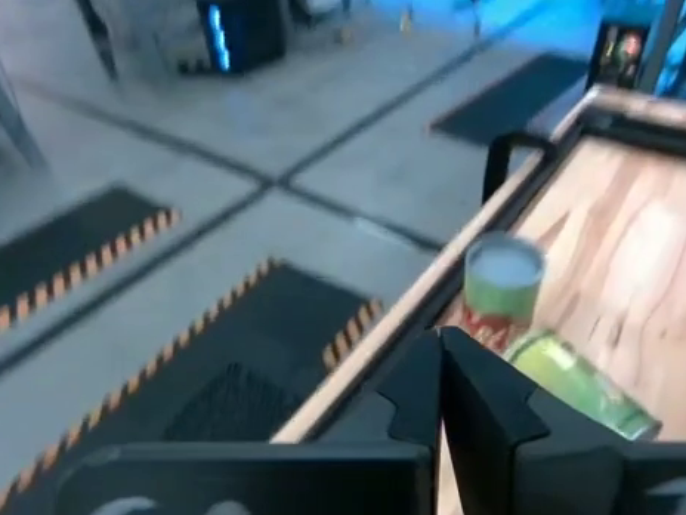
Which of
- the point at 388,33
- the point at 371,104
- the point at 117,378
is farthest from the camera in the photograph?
the point at 388,33

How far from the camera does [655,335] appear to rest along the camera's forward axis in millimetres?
403

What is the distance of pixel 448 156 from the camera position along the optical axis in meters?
2.30

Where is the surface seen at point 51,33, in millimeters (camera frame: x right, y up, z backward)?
(-2407, 1861, -4248)

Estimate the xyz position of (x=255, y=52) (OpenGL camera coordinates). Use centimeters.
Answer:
(-56.0, 132.9, -319.4)

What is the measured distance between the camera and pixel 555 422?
0.199ft

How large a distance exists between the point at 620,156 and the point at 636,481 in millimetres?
718

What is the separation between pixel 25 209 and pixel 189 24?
1675 millimetres

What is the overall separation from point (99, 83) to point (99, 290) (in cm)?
212.1

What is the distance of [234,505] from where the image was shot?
0.04m

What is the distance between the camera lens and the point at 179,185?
2.29 metres

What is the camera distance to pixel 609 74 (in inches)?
90.53

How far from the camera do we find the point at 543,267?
0.37 metres

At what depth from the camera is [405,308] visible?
1.464ft

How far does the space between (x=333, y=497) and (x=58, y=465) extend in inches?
61.39

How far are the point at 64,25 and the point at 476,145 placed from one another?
12.865 feet

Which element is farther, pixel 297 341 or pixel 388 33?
pixel 388 33

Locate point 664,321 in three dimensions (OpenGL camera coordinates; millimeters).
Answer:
(298, -59, -412)

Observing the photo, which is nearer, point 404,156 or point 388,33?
point 404,156

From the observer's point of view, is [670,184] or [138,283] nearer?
[670,184]

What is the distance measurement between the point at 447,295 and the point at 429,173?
71.80 inches

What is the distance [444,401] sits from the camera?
0.283 feet

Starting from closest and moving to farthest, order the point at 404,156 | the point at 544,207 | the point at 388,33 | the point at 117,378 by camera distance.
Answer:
the point at 544,207, the point at 117,378, the point at 404,156, the point at 388,33
